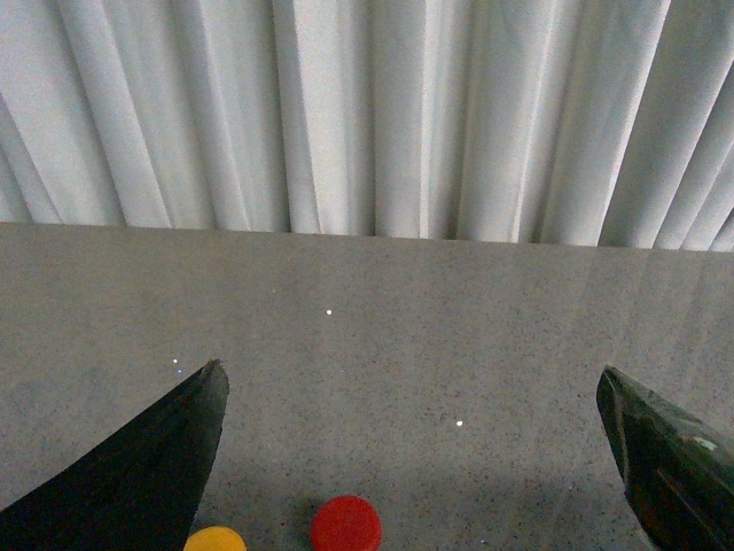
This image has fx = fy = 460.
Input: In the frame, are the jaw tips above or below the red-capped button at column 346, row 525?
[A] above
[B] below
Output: A
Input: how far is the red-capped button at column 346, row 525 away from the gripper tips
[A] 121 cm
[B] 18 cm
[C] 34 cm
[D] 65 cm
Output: B
